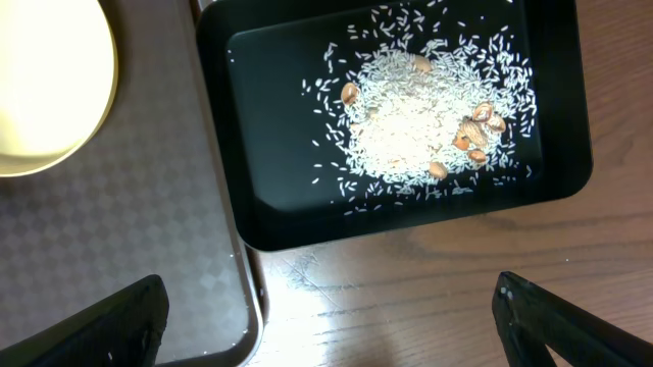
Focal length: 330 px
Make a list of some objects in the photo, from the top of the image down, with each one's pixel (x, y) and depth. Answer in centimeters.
1. black rectangular tray: [256, 56], 27.3 cm
2. brown nut: [421, 63], 27.3 cm
3. brown nut: [349, 94], 27.6 cm
4. brown nut: [484, 111], 27.7 cm
5. brown nut: [496, 123], 27.8 cm
6. brown nut: [473, 132], 27.8 cm
7. brown nut: [462, 143], 27.9 cm
8. brown nut: [476, 156], 28.1 cm
9. brown nut: [437, 170], 28.1 cm
10. gray baking tray: [145, 196], 28.6 cm

